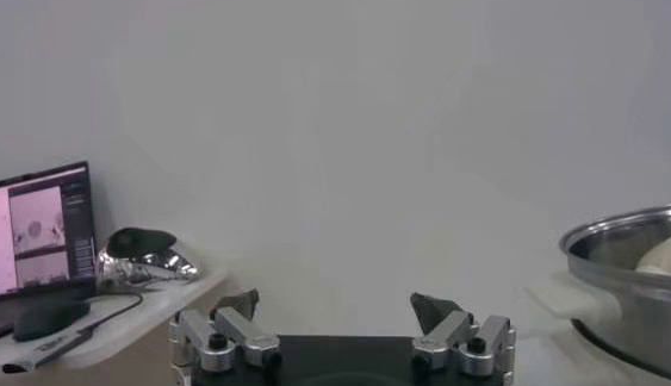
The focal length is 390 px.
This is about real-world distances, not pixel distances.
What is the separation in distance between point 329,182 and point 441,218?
0.206m

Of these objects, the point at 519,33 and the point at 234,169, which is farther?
the point at 234,169

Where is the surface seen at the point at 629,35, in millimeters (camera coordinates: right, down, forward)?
(450, -241, 618)

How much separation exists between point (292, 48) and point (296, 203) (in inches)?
11.03

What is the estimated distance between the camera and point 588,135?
2.104ft

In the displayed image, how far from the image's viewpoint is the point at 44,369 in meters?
0.383

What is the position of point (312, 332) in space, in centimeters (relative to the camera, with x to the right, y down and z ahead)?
(-4.4, 26.6, 73.8)

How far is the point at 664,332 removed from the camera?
0.271 m

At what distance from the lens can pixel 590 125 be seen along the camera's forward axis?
64.0 centimetres

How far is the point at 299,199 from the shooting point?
2.371 feet

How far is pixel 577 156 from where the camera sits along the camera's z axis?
0.646 metres

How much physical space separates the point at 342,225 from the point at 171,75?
1.442 ft

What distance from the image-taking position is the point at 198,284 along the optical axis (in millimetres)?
653

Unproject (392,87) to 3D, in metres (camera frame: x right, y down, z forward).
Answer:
(0.098, -0.182, 0.688)

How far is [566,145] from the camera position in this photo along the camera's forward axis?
0.648m

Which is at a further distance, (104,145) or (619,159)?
(104,145)

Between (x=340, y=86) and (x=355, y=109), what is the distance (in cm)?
4.9

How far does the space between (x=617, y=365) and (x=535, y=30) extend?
530mm

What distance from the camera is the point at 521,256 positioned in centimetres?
67.0

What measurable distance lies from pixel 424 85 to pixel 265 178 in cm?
32.8

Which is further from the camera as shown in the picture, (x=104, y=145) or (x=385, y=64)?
(x=104, y=145)
